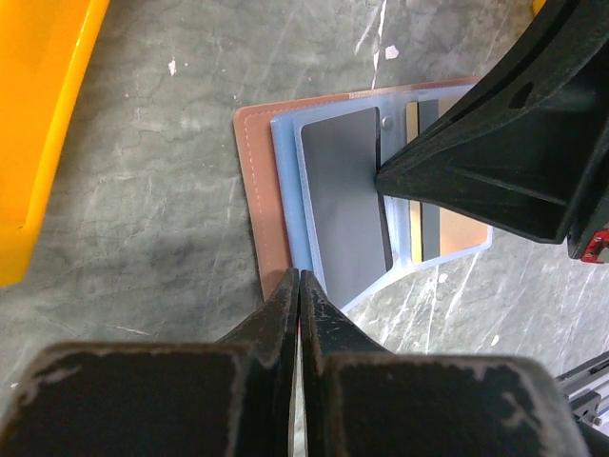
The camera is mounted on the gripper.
Find the distance between the spot at (512, 105) and the camera. Roughly is fine. Tell me briefly.
12 centimetres or so.

Is the separation between the spot at (240, 292) and the camera under 8 centimetres? True or false?
False.

Which sits further from the lens, the spot at (405, 228) or the spot at (183, 66)? Tell me briefly.
Looks like the spot at (405, 228).

I want to know how far the spot at (266, 289) is from the camera. Roughly is fine. Tell me briefly.
I'd say 17 centimetres.

